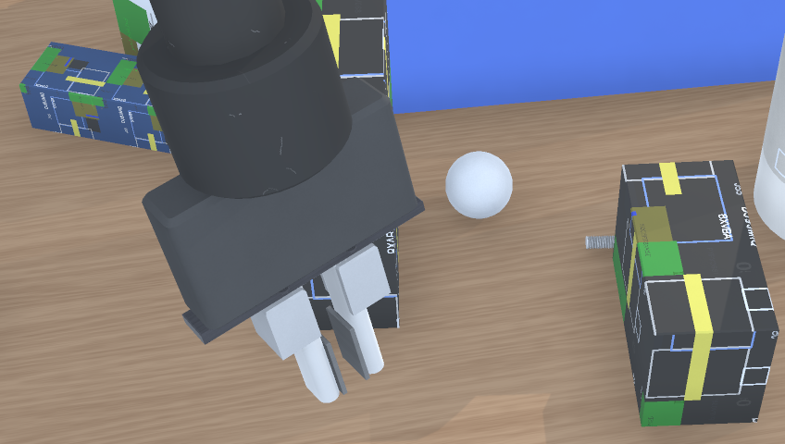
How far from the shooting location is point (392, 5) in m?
0.84

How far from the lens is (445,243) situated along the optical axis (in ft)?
2.69

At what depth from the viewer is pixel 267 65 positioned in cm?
49.1

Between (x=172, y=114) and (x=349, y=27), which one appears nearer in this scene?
(x=172, y=114)

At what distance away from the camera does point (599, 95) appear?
0.91 meters

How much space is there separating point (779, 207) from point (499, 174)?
16.2 centimetres

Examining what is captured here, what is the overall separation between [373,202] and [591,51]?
1.131 ft

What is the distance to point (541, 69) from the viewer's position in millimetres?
885

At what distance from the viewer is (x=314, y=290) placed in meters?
0.75

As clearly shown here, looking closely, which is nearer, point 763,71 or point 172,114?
point 172,114

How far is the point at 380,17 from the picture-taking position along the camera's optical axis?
0.71 m

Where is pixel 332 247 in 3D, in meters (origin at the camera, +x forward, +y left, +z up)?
(0.575, 0.025, -0.011)

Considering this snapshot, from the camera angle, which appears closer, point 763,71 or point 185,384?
point 185,384

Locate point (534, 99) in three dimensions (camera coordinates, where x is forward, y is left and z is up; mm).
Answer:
(903, -92, 80)

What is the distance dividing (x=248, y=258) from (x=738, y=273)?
269 millimetres

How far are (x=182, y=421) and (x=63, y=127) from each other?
9.90 inches

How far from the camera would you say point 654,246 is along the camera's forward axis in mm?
708
